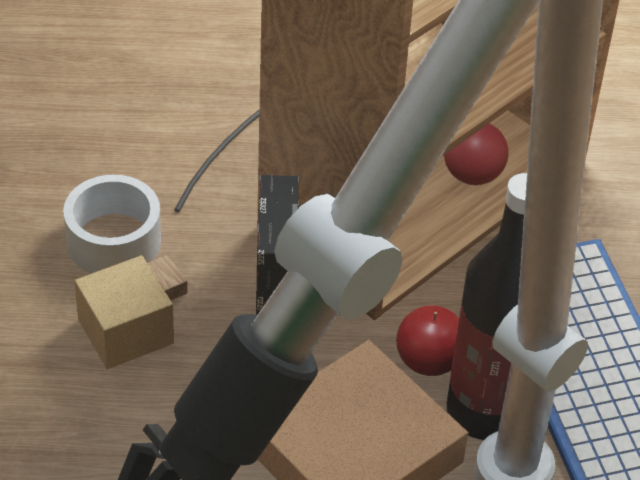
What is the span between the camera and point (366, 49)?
1.53m

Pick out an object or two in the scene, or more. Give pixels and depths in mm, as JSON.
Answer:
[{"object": "box", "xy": [124, 312], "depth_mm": 1672}, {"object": "ball", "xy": [479, 157], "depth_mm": 1820}]

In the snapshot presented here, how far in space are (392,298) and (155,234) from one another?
0.794 ft

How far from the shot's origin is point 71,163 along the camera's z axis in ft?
6.17

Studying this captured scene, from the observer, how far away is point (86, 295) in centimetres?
168.4

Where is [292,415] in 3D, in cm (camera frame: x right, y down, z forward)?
(-2.5, 15.7, 161.5)

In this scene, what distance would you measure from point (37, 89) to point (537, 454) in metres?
0.71

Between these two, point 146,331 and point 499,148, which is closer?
point 146,331

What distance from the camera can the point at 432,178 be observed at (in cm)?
187.3

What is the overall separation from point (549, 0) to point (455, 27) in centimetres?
10.3

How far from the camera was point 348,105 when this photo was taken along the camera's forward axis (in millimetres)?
1592

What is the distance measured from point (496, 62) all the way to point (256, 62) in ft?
3.06

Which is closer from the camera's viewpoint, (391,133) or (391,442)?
(391,133)

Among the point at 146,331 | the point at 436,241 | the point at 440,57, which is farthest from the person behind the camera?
the point at 436,241

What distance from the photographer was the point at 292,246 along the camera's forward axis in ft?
3.58

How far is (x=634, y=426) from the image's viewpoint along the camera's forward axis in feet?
5.45

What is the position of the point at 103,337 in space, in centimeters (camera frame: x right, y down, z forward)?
(-20.1, 9.0, 166.8)

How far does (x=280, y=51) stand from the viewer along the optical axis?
1.63 m
